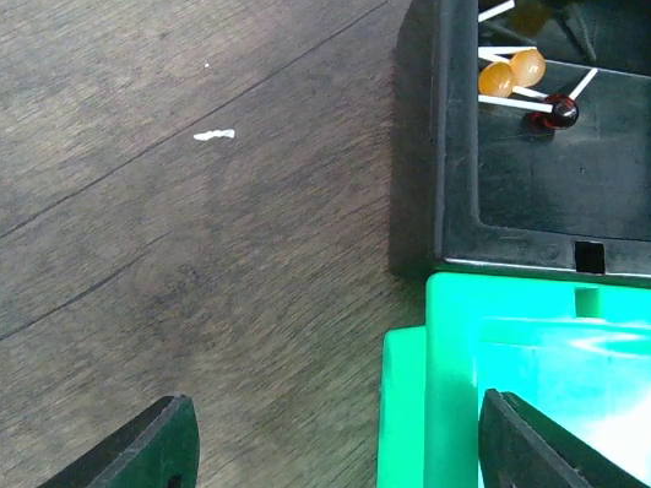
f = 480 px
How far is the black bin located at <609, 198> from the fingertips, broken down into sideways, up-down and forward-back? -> Right by 11.4 cm; up by 0.7 cm; forward by 11.8 cm
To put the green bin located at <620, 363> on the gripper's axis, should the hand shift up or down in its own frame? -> Down
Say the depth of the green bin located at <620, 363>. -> 17.9 cm
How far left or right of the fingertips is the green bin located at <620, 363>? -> Right by 10.7 cm
